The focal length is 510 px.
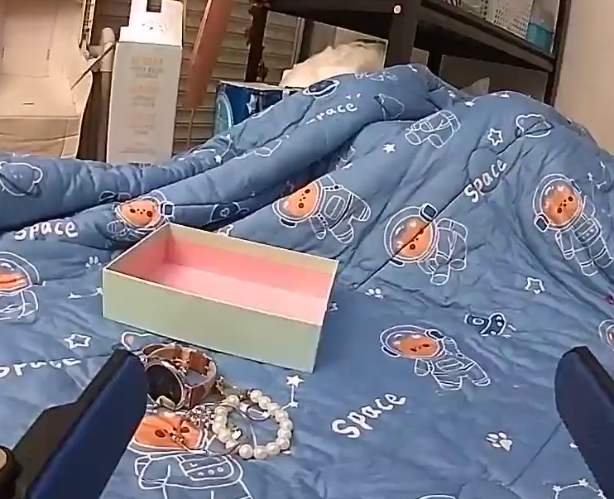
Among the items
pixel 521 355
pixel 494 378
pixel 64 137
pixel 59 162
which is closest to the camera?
pixel 494 378

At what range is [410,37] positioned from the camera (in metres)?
0.889

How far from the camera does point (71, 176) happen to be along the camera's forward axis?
54.2 cm

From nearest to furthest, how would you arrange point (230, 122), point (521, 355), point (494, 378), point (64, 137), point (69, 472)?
point (69, 472) → point (494, 378) → point (521, 355) → point (230, 122) → point (64, 137)

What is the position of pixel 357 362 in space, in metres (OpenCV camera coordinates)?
(0.044, 0.102, 0.452)

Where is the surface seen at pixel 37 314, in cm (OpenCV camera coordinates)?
(-23.9, 6.2, 40.5)

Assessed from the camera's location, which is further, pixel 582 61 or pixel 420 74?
pixel 582 61

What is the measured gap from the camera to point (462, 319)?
0.556 m

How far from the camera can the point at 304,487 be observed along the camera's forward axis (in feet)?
0.977

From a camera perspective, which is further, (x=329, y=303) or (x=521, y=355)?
(x=329, y=303)

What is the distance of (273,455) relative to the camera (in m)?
0.323

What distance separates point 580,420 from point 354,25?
51.43 inches

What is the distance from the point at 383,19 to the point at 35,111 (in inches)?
38.22

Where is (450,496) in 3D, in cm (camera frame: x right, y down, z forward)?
(9.2, 16.8, 30.3)

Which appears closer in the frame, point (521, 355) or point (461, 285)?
point (521, 355)

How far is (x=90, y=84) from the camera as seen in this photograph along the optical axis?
4.359ft

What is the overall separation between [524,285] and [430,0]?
62.8 centimetres

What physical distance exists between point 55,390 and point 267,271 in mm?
285

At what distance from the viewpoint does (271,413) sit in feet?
1.198

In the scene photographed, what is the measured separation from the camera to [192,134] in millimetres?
1530

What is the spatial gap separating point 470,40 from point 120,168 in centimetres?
85.9

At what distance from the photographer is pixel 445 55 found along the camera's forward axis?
5.468 ft

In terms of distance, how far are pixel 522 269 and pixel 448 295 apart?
0.349 ft
